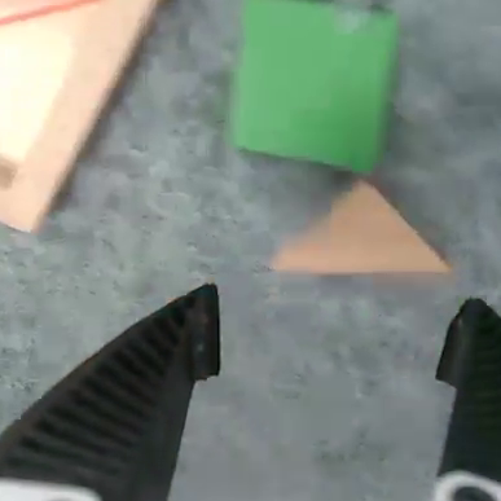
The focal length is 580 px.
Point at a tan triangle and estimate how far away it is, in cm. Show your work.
Position in the image: (363, 238)
Endpoints: (360, 180), (360, 273)
Size in the image = 273 - 180 = 93 px
Physical size ~ 2.6 cm
Distance from the camera = focal length * physical size / size in the image = 580 * 2.6 / 93 = 16.2 cm
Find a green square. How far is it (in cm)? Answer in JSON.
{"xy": [315, 78], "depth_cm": 13.6}
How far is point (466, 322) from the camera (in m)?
0.113
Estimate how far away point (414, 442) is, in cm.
19.4
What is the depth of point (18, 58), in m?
0.141
